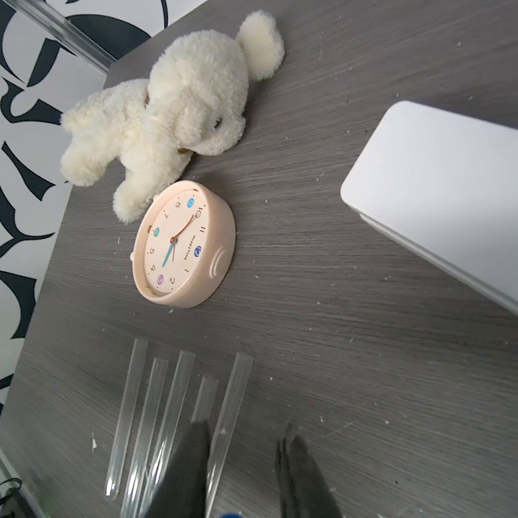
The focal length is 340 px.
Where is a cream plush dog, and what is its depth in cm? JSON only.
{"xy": [158, 118], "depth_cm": 30.9}
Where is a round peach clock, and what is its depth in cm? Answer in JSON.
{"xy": [185, 236], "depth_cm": 33.7}
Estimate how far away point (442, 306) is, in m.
0.213
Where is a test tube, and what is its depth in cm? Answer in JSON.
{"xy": [121, 439], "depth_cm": 36.1}
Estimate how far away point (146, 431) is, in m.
0.341
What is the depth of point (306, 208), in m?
0.300
